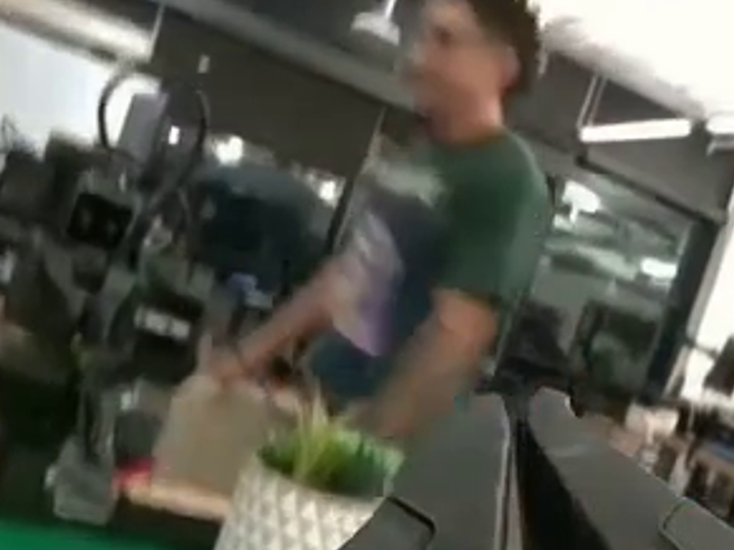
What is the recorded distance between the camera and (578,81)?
195.36 inches

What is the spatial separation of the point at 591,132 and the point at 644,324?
1264 mm

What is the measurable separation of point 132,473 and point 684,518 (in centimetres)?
77.4

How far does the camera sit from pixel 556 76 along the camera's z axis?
4.948 meters

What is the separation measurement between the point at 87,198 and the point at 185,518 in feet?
1.105

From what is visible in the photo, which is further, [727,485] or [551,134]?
[551,134]

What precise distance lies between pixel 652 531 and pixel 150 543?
772 millimetres

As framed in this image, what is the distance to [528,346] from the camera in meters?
5.029

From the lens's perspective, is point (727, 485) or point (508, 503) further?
point (727, 485)

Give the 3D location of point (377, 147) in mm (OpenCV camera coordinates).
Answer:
(71, -719, 4693)

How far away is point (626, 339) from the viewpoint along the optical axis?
16.730 ft

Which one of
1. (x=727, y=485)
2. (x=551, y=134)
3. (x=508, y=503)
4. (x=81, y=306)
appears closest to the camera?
(x=508, y=503)

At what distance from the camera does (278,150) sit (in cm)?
457.6

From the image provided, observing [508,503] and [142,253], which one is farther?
[142,253]

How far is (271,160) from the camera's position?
4566 millimetres

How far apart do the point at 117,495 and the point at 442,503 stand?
770 mm

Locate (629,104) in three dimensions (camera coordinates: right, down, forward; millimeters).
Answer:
(1634, -1057, 4981)

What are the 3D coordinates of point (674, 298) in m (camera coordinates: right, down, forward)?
(1.985, 0.153, 5.110)

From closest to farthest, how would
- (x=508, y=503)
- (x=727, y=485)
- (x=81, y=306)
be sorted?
(x=508, y=503)
(x=81, y=306)
(x=727, y=485)

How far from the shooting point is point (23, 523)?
0.731m

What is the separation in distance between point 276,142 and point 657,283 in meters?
2.521

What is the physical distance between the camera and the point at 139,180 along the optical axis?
67.9 cm

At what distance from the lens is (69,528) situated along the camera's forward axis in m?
0.747
